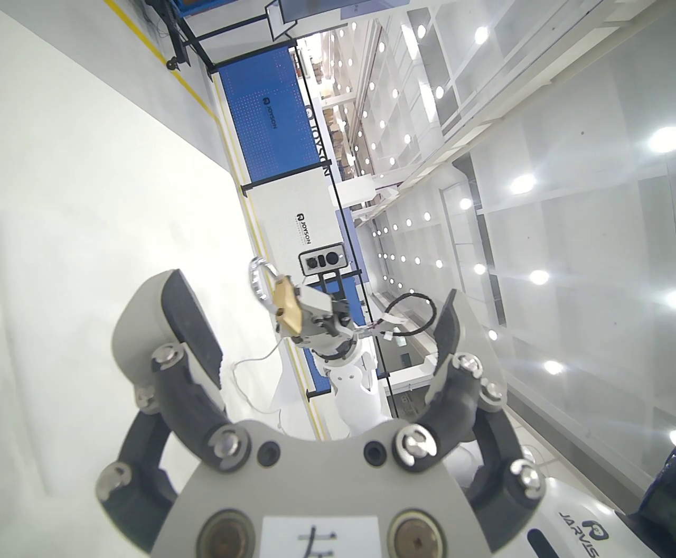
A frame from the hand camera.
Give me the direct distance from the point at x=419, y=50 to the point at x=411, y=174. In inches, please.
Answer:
approx 98.7in
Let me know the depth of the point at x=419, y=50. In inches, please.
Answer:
I'd estimate 198.0in.
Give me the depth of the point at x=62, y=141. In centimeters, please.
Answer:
The depth is 21.4cm.
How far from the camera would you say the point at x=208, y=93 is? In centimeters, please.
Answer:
Close to 288.0cm.
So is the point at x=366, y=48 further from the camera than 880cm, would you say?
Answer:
No
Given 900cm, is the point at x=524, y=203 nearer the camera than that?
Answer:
Yes
